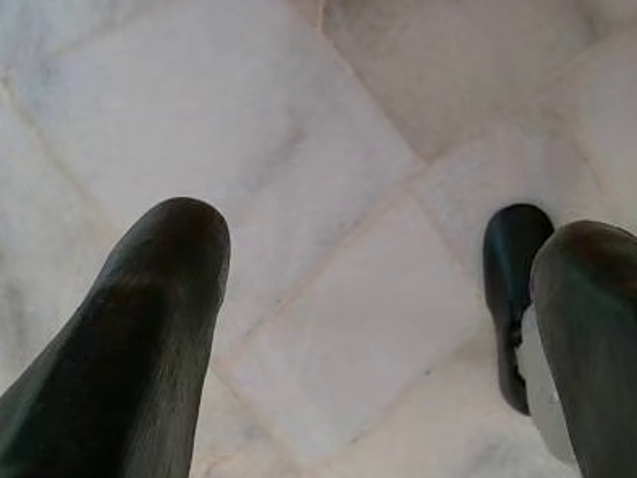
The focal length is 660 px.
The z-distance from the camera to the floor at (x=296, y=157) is 0.665 m.
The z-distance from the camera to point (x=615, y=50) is 0.621 m.
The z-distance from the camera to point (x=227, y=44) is 0.671 m.
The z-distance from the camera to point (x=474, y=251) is 0.644 m.
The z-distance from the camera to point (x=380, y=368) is 0.661 m.
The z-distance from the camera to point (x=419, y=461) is 0.661 m.
